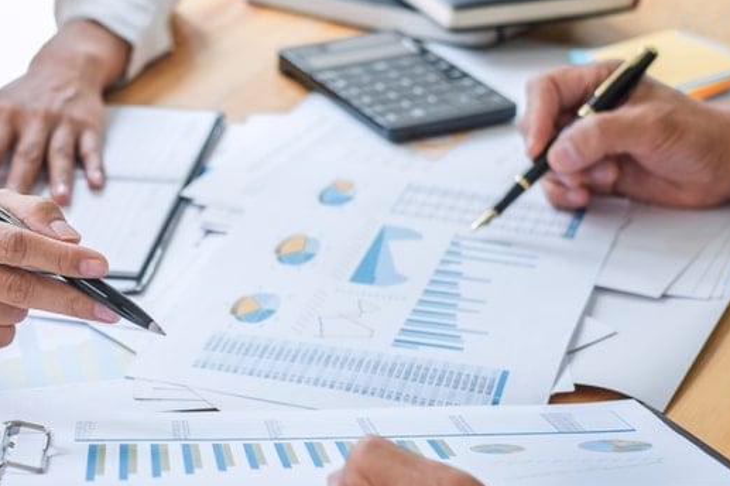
> Measure how far the clipboard at [451, 451] and the calculator at [396, 85] are from each other. I need it in millimetres. Leave out the unit.
451
> quick check: the clipboard at [451, 451] or the calculator closer to cam?
clipboard
